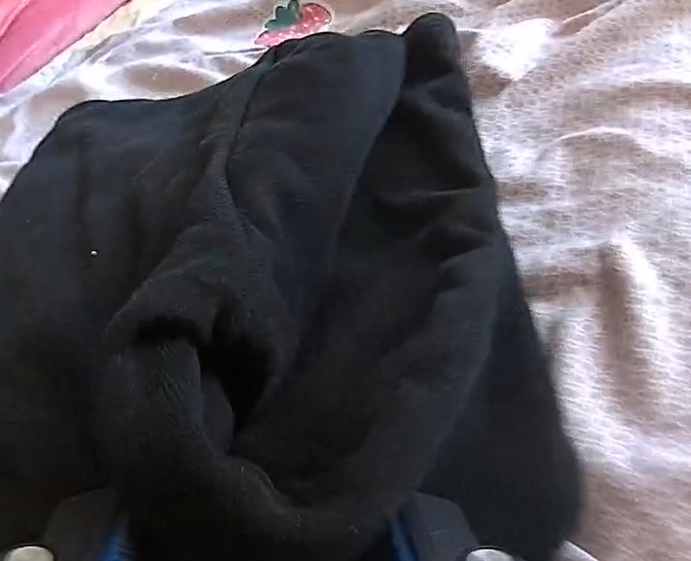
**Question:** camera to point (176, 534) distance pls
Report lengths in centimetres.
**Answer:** 8.8 centimetres

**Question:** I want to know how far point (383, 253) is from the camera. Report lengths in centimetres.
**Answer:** 13.9 centimetres

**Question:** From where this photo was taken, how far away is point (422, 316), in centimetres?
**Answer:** 12.1 centimetres

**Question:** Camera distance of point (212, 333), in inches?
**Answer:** 4.2 inches

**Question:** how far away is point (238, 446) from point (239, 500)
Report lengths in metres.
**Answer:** 0.020 metres

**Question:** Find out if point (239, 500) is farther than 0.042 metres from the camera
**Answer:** yes

